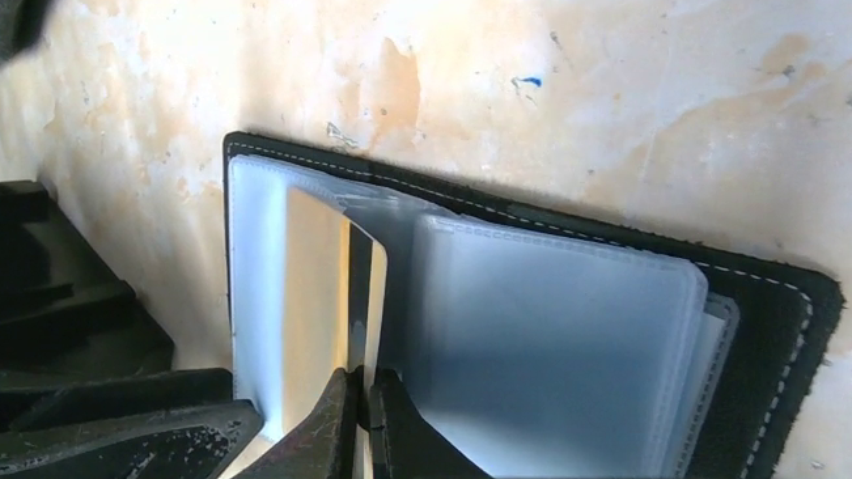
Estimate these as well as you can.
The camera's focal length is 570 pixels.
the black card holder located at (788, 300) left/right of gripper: right
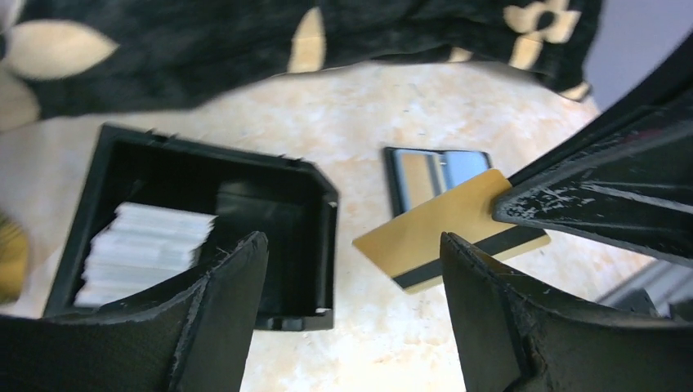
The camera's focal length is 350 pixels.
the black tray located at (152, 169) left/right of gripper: left
